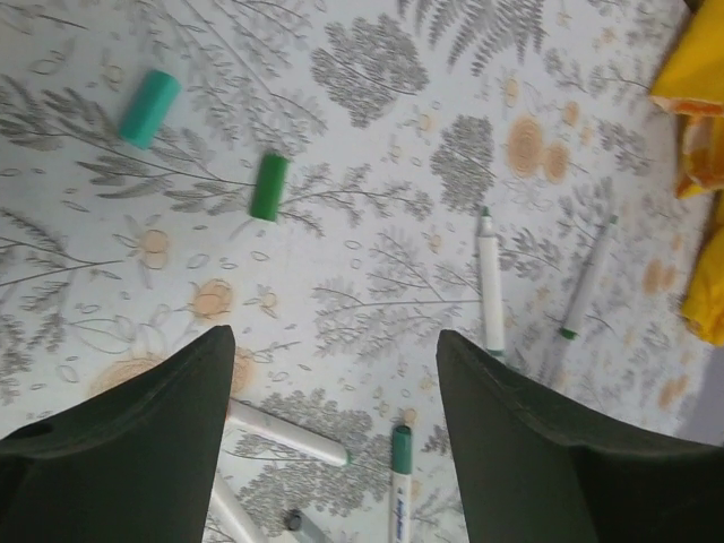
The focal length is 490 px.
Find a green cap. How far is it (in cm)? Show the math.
Location: (401, 463)
Edge pixels: (401, 425), (401, 473)
Size in pixels = 473 - 425 = 48 px
True size ≈ 3.2 cm
Distance = focal length * true size / size in pixels = 490 * 3.2 / 48 = 32.7 cm
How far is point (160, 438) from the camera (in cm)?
8.7
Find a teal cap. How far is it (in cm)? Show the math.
Location: (157, 91)
Edge pixels: (130, 141), (167, 73)
Size in pixels = sqrt((167 - 130)^2 + (141 - 73)^2) = 77 px
True size ≈ 3.1 cm
Distance = focal length * true size / size in pixels = 490 * 3.1 / 77 = 19.7 cm
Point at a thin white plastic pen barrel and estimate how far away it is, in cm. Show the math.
Location: (570, 328)
Edge pixels: (567, 338), (614, 215)
Size in pixels = sqrt((614 - 567)^2 + (338 - 215)^2) = 132 px
True size ≈ 11.9 cm
Distance = focal length * true size / size in pixels = 490 * 11.9 / 132 = 44.2 cm
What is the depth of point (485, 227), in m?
0.322
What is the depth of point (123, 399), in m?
0.088
